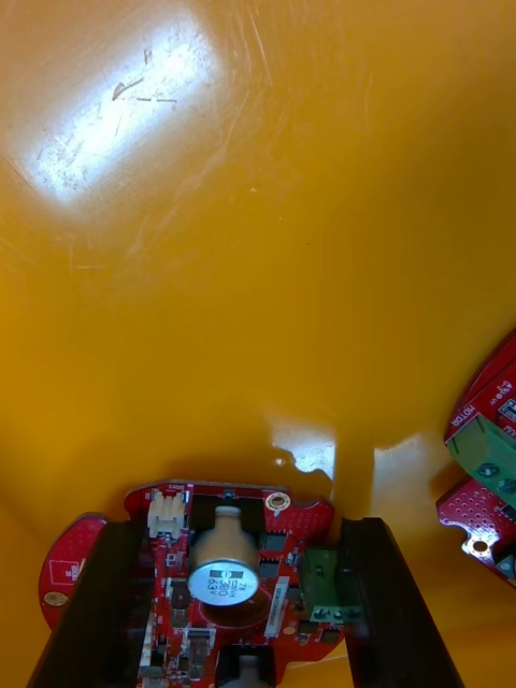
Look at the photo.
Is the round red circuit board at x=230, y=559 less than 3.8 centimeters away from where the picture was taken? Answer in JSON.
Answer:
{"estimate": false}
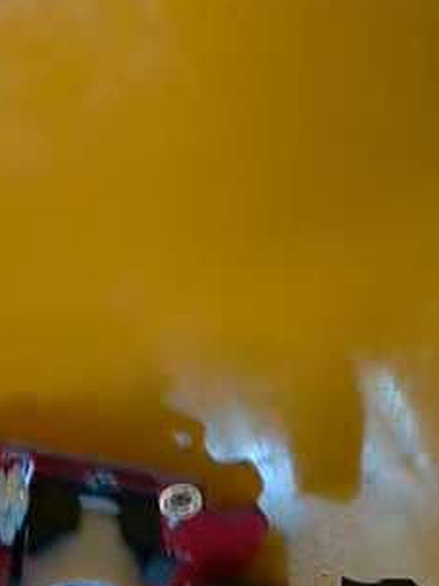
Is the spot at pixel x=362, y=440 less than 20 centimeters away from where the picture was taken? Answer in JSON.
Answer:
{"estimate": true}
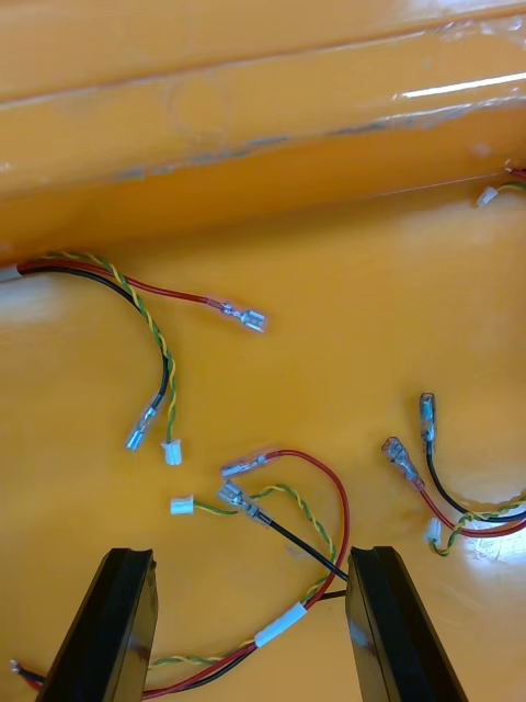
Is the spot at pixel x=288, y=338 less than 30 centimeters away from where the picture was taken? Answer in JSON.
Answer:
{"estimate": true}
